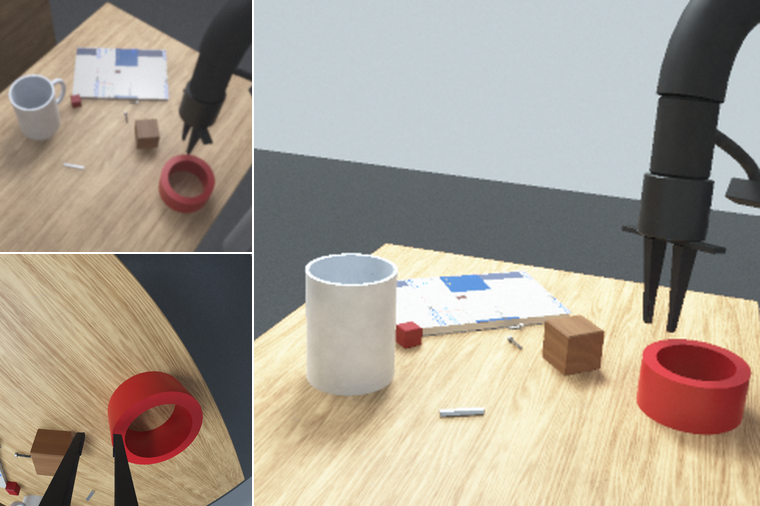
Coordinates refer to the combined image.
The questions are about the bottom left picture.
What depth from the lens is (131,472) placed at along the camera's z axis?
10.75 inches

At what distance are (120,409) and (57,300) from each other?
0.397 feet

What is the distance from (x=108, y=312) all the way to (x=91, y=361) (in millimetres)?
54

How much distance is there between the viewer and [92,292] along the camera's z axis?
0.149m

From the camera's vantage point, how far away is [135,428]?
0.751 ft

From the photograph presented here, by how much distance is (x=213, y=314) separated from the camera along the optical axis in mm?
1162

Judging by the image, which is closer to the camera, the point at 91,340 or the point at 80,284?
the point at 80,284

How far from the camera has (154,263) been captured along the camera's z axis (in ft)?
3.104

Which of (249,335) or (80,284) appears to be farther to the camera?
(249,335)

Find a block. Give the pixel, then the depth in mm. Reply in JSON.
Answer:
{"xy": [49, 450], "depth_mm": 174}

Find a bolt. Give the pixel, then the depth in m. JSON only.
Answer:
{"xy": [21, 455], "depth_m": 0.213}

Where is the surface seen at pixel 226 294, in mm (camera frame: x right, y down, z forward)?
(807, -664, 1107)

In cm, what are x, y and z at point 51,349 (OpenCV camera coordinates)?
(-7.6, -3.2, 16.5)

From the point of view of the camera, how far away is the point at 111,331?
16.9 centimetres

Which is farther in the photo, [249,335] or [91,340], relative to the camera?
[249,335]

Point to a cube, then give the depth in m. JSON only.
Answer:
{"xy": [12, 488], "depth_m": 0.233}

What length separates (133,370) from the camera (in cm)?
19.2

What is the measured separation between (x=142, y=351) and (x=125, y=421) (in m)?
0.076

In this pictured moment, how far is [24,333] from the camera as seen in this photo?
0.152 meters

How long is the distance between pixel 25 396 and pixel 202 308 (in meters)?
1.293
